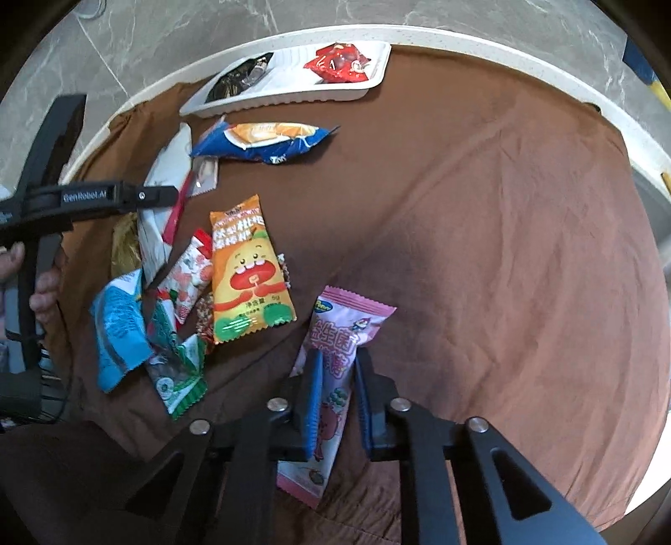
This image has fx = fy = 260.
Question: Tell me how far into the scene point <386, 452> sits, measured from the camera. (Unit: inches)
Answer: about 2.5 in

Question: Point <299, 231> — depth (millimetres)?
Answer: about 175 mm

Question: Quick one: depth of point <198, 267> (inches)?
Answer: about 6.2 in

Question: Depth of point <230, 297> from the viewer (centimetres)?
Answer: about 13.0 cm

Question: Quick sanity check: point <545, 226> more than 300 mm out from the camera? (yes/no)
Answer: no

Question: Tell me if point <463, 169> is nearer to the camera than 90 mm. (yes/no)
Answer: no

